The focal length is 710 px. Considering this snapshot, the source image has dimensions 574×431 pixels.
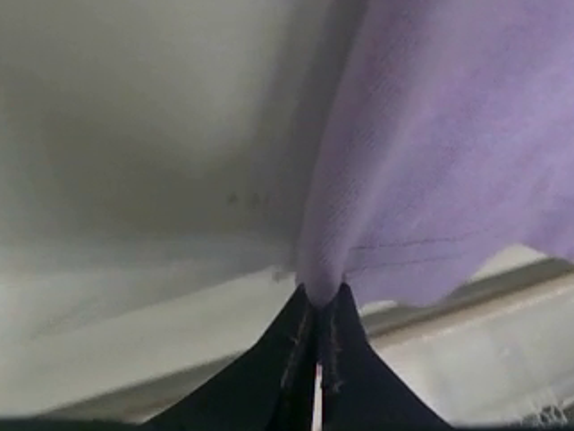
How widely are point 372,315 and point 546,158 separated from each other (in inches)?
3.36

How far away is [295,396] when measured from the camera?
0.09m

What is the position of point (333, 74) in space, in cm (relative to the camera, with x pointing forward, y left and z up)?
(10.6, -0.7, 2.1)

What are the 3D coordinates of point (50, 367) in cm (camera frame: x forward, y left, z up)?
(16.0, 5.2, -3.4)

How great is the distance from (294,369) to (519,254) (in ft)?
0.49

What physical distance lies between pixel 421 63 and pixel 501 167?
0.171ft

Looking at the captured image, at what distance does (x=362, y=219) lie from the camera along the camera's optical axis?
0.14 metres

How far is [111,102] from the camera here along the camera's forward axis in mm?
94

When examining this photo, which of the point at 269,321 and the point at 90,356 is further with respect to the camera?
the point at 269,321

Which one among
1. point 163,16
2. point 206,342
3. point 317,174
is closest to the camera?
point 163,16

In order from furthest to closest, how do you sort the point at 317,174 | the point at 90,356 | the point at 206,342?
the point at 206,342
the point at 90,356
the point at 317,174

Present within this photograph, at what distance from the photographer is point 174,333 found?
17.0 centimetres

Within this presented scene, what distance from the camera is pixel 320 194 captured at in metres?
0.13

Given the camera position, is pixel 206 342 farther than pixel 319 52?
Yes

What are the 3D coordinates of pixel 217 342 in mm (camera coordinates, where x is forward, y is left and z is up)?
(187, 18, -33)

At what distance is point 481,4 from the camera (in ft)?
0.33

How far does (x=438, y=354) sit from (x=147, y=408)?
0.12 metres

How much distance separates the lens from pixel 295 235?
150 millimetres

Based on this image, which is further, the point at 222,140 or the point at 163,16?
the point at 222,140

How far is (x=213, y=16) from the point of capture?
0.288 feet

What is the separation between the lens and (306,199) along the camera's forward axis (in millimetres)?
137

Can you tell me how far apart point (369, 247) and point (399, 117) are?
0.156ft

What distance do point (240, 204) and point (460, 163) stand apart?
0.150ft
